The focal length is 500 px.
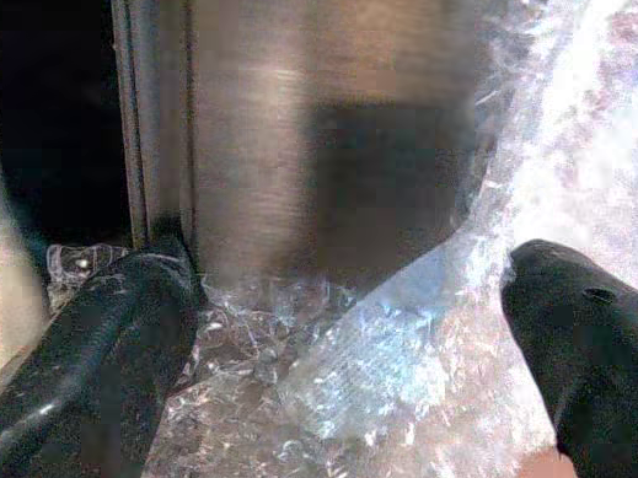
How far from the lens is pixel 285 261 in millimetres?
104

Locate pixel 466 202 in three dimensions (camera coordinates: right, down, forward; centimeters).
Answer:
(2.9, -0.7, 10.0)

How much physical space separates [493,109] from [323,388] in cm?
7.0

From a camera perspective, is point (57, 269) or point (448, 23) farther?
point (57, 269)

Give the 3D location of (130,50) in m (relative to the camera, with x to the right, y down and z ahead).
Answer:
(-0.029, -0.029, 0.078)

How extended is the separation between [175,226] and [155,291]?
2.1 cm

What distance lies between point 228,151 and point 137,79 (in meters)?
0.019

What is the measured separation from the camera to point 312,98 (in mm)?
87

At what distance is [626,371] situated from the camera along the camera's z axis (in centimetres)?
6.6

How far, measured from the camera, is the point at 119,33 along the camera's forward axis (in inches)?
2.99

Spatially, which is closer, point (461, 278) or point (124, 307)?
point (124, 307)

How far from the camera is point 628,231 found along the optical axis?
13.0cm

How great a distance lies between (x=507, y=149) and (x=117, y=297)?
74 millimetres

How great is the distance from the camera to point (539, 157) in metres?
0.102

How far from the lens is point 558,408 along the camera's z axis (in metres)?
0.081

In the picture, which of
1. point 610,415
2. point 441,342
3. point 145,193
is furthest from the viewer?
point 441,342

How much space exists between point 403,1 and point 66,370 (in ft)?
0.236

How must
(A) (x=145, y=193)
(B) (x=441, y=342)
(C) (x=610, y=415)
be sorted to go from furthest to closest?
(B) (x=441, y=342), (A) (x=145, y=193), (C) (x=610, y=415)

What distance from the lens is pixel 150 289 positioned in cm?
7.8

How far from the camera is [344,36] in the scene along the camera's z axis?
0.082m

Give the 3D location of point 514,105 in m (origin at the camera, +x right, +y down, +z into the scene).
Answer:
(0.035, -0.024, 0.091)

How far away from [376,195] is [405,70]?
24mm

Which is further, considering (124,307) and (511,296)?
(511,296)
